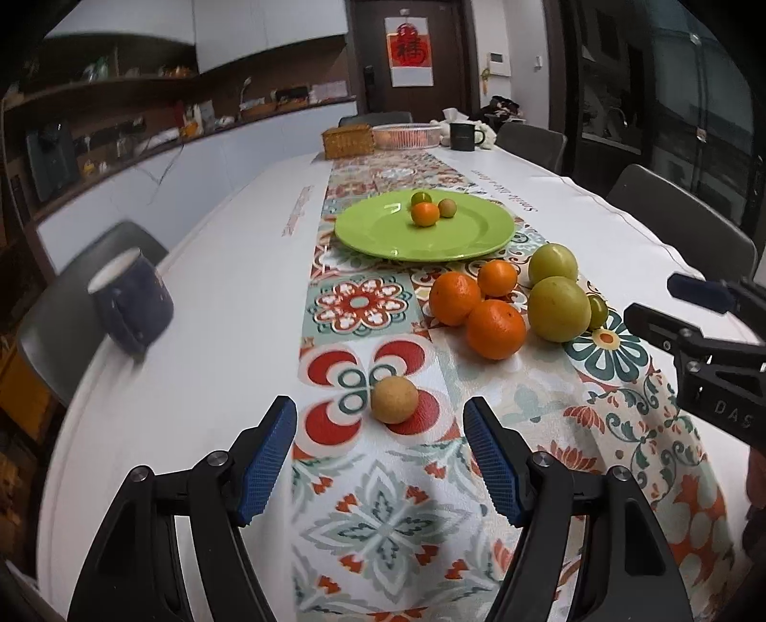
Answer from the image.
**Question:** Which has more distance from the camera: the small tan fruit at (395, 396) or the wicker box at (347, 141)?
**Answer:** Out of the wicker box at (347, 141) and the small tan fruit at (395, 396), the one further from the camera is the wicker box.

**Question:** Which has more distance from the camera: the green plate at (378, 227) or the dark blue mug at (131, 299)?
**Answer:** Out of the dark blue mug at (131, 299) and the green plate at (378, 227), the one further from the camera is the green plate.

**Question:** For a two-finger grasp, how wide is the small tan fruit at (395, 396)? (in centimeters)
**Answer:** A gripper closing on the small tan fruit at (395, 396) needs an opening of about 2.6 cm.

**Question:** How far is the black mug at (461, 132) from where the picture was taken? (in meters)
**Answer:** In this image, the depth of the black mug at (461, 132) is roughly 0.761 m.

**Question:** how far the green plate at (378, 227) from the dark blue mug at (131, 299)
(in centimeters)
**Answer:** Measured in 3D, the distance from the green plate at (378, 227) to the dark blue mug at (131, 299) is 29.4 cm.

